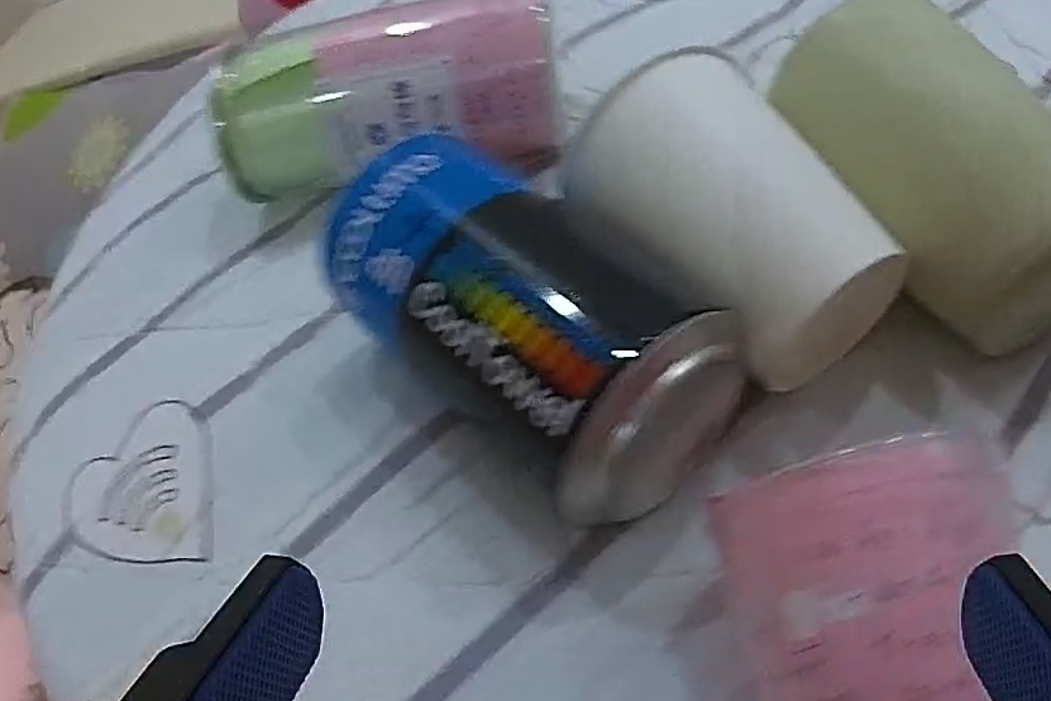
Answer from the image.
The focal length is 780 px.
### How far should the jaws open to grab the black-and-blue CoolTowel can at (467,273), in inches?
2.0 inches.

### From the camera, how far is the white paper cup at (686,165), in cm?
20.3 centimetres.

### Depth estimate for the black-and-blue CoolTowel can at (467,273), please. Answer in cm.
18.2 centimetres.

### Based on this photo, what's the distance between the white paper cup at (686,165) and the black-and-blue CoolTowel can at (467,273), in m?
0.065 metres.

